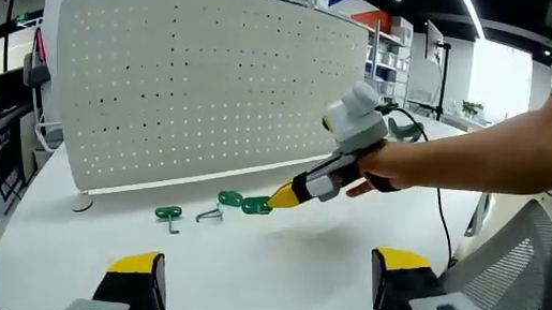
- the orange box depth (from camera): 145.2 inches.
